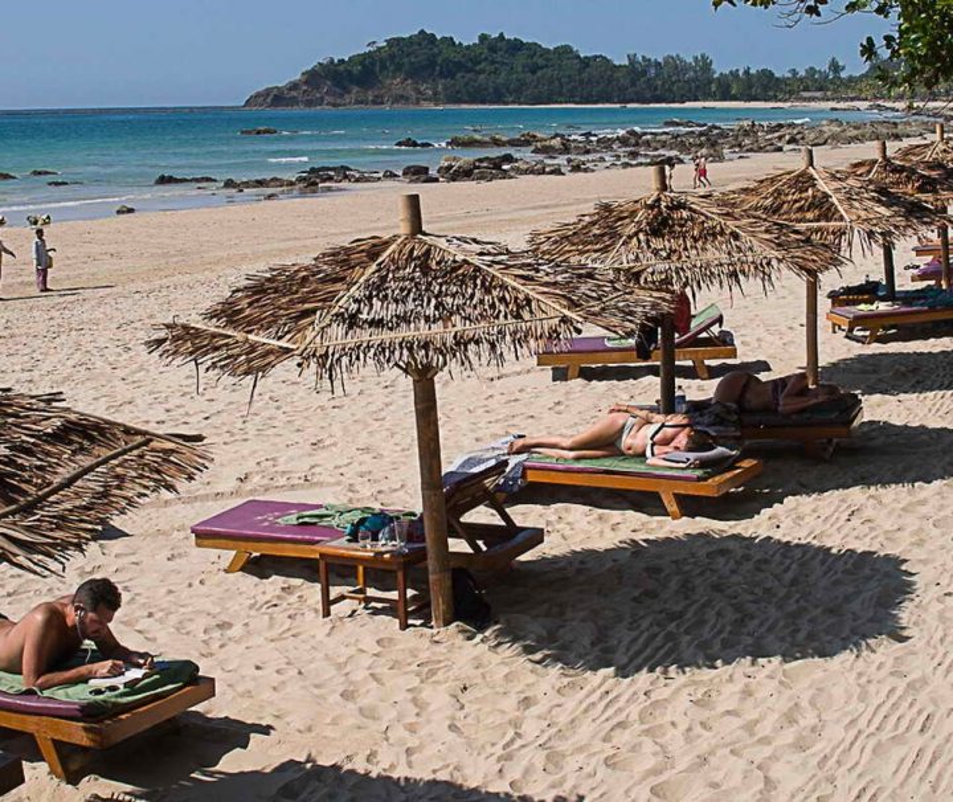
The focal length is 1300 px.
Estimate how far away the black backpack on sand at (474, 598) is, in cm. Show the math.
Opposite edges: (468, 570), (472, 627)
Actual span ≈ 27.0 cm
Span in pixels = √((472 − 468)² + (627 − 570)²) = 57 px
Depth = focal length × actual span ÷ span in pixels = 1300 × 27.0 ÷ 57 = 615.8 cm
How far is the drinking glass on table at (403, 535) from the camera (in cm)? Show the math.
Opposite edges: (401, 517), (401, 552)
Actual span ≈ 17.2 cm
Span in pixels = 552 − 517 = 35 px
Depth = focal length × actual span ÷ span in pixels = 1300 × 17.2 ÷ 35 = 638.9 cm
